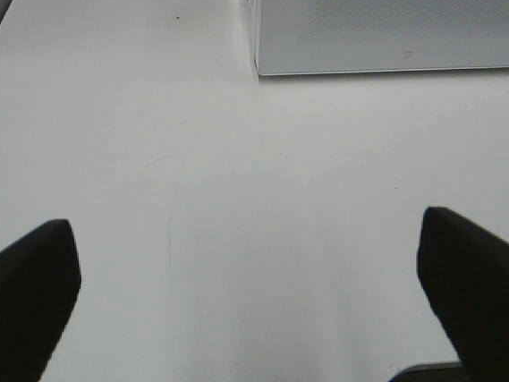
[INFO] lateral correction for the microwave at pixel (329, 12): right
[INFO] lens-to-microwave distance: 0.480 m
